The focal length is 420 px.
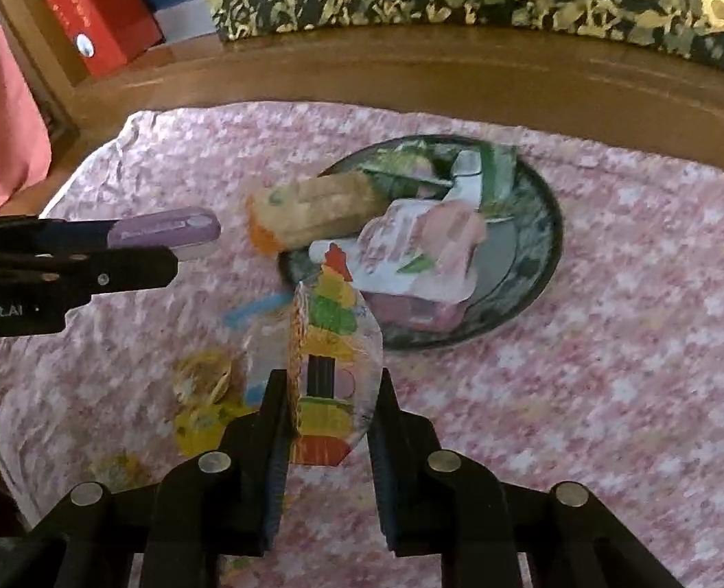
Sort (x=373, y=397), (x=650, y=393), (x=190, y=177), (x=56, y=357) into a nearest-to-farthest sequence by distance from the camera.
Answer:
(x=373, y=397)
(x=650, y=393)
(x=56, y=357)
(x=190, y=177)

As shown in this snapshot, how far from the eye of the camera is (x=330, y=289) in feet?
0.346

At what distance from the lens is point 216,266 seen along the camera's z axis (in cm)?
28.6

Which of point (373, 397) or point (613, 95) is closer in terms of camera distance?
point (373, 397)

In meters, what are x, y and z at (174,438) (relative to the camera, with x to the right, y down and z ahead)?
(-0.104, 0.083, 0.212)

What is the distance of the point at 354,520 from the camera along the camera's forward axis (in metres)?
0.173

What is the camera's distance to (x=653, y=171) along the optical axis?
223 mm

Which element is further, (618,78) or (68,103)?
(68,103)

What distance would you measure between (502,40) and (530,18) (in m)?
0.032

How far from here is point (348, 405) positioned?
9.3cm

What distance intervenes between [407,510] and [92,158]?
53.0cm

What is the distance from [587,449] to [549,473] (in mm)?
21

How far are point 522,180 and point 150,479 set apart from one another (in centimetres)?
29.0

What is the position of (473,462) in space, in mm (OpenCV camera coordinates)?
(23, 35, 80)

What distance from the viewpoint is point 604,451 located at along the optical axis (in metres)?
0.160

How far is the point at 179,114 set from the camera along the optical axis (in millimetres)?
432

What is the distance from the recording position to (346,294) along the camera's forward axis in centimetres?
10.7
